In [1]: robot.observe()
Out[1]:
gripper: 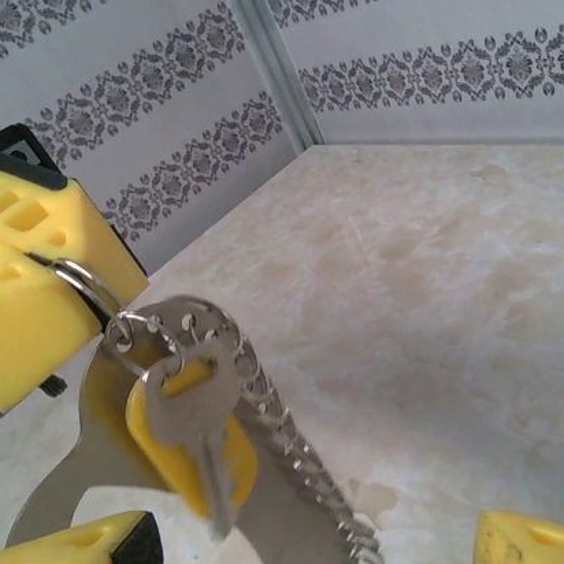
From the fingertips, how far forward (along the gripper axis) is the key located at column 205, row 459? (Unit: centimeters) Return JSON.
{"value_cm": 3.7}
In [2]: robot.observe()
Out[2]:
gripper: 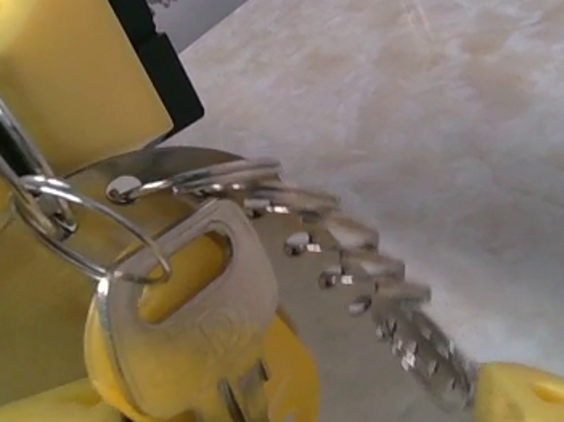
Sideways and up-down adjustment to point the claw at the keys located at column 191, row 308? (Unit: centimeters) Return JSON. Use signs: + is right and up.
{"right_cm": -1.5, "up_cm": 2.6}
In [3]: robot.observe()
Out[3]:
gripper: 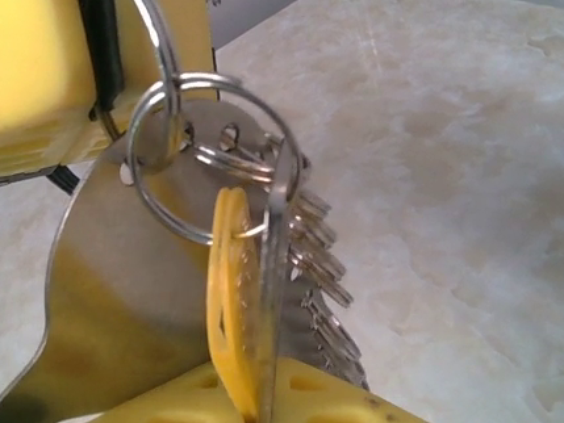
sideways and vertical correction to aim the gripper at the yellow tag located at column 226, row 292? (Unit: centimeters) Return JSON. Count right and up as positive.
{"right_cm": -0.4, "up_cm": 3.3}
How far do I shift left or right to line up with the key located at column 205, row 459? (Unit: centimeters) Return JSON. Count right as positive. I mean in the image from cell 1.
{"right_cm": -2.7}
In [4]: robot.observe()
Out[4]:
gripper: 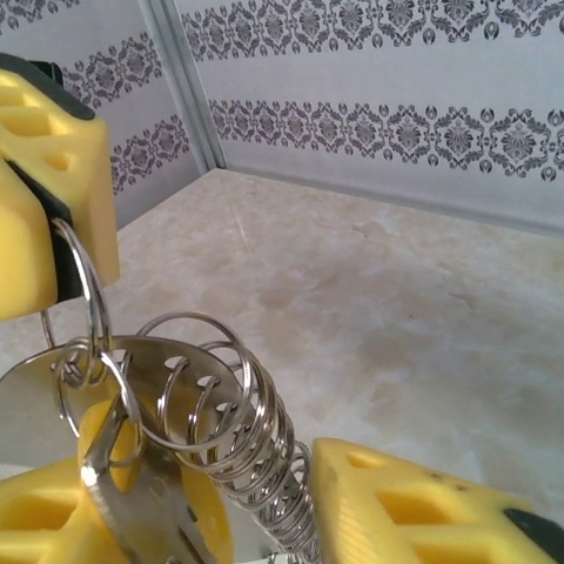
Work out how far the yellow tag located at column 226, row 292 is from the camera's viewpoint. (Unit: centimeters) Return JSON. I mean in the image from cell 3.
{"value_cm": 6.4}
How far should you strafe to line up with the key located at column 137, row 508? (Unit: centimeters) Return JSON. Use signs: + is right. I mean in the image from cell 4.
{"right_cm": -1.5}
